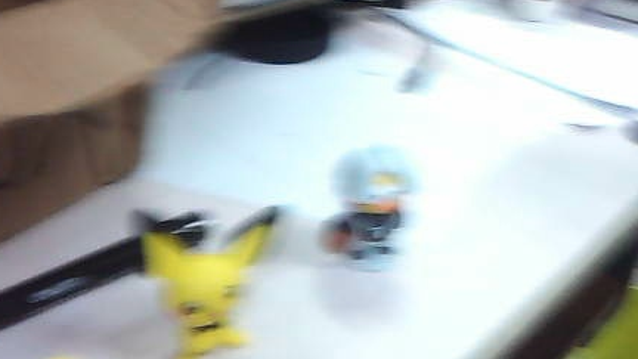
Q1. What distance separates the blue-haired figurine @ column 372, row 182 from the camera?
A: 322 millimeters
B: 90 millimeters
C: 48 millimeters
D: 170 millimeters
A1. A: 322 millimeters

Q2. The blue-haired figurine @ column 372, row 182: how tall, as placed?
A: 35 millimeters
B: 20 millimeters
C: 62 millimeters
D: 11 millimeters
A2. C: 62 millimeters

